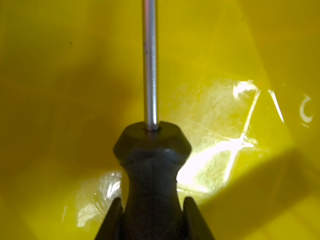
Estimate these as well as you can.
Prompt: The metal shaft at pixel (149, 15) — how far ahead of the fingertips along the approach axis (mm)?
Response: 11

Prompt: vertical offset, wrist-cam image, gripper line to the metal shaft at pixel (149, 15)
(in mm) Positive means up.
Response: 80

